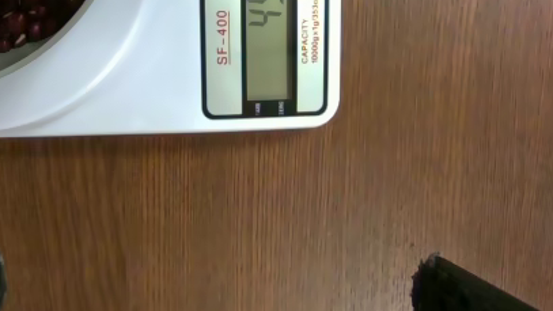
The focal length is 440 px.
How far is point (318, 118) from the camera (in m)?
0.20
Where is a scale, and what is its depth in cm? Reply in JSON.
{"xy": [196, 52], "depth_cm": 18.5}
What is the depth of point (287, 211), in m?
0.22
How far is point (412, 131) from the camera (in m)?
0.22
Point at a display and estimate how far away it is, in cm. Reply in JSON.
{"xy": [268, 78], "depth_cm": 19.2}
